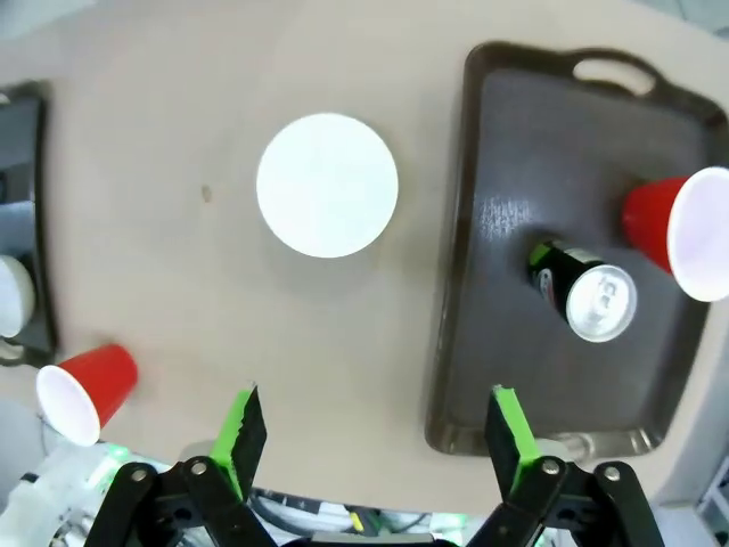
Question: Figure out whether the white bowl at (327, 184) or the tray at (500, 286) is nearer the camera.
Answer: white bowl

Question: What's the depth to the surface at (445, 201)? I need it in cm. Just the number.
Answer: 35.3

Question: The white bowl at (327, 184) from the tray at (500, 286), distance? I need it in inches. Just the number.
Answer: 7.0

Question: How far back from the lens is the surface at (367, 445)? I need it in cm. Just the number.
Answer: 43.0

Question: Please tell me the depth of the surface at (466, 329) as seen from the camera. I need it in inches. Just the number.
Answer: 14.9

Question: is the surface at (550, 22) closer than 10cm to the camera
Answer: no

